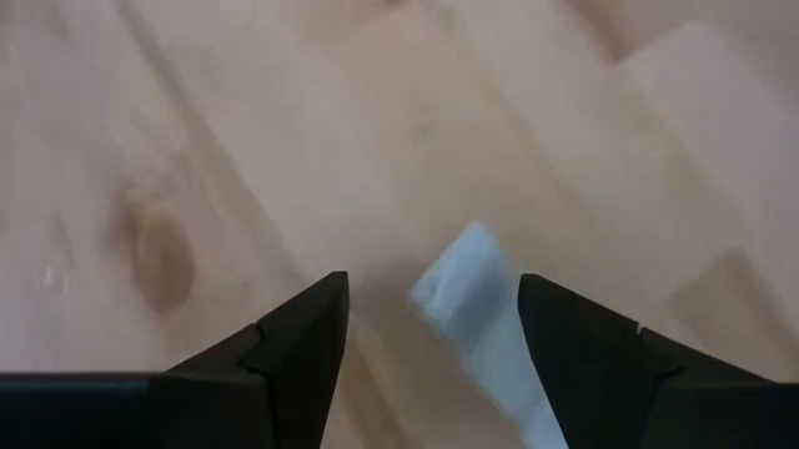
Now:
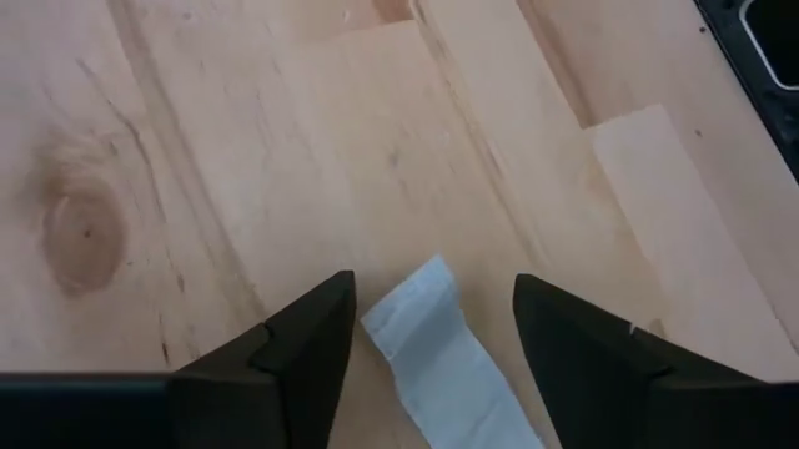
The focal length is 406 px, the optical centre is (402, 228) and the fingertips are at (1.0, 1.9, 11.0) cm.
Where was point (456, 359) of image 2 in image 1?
[506, 331]
